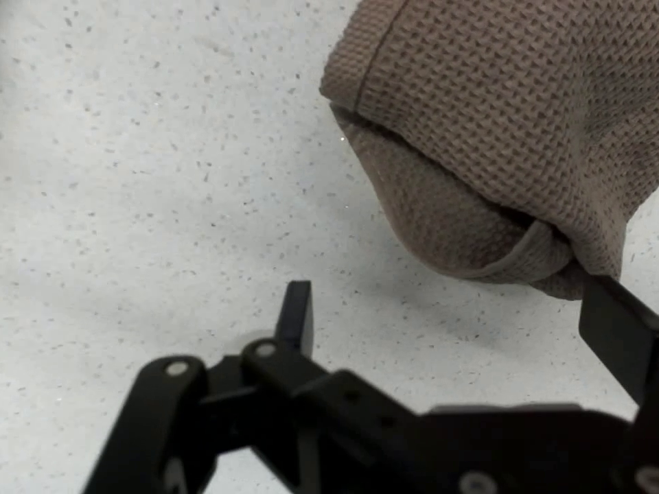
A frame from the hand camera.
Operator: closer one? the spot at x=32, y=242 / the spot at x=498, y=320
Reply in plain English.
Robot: From the camera's viewpoint, the closer of the spot at x=32, y=242 and the spot at x=498, y=320 is the spot at x=32, y=242.
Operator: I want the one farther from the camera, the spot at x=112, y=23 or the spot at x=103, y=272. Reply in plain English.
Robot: As for the spot at x=112, y=23 and the spot at x=103, y=272, the farther away is the spot at x=103, y=272.
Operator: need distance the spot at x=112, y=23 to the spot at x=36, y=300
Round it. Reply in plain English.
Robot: The straight-line distance between the spot at x=112, y=23 and the spot at x=36, y=300 is 6 inches.
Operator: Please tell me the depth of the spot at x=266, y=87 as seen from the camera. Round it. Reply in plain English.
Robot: The spot at x=266, y=87 has a depth from the camera of 10 inches.
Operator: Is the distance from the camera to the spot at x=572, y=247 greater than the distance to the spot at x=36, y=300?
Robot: No.
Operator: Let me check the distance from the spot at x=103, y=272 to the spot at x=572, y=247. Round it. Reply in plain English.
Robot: The actual distance between the spot at x=103, y=272 and the spot at x=572, y=247 is close to 9 inches.
